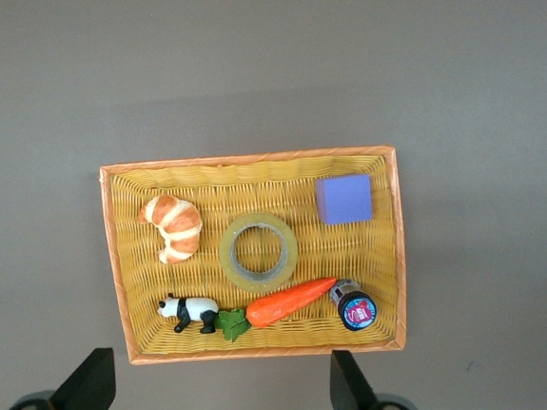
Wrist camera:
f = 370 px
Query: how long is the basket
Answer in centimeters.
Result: 39.3cm
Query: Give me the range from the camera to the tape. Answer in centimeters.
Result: 52.9cm
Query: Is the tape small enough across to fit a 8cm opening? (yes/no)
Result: no
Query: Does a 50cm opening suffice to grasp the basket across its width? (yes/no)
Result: yes
